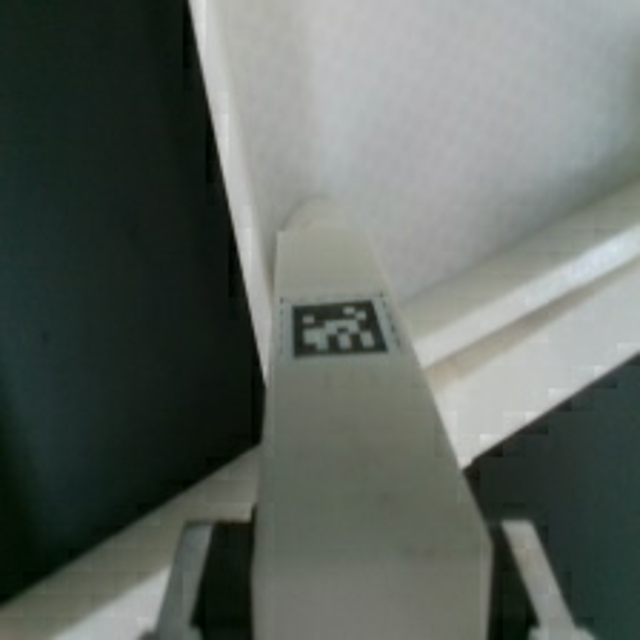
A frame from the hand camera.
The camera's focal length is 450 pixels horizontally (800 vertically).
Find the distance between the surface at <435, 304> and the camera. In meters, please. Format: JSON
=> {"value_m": 0.191}
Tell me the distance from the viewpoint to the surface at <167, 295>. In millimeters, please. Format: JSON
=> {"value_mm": 181}
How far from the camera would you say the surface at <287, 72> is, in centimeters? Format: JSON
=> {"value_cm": 16.9}
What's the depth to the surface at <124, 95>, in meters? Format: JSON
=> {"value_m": 0.166}
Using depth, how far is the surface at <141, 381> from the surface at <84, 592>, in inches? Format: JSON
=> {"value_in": 2.0}
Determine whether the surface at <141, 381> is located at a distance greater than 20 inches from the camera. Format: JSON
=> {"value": false}
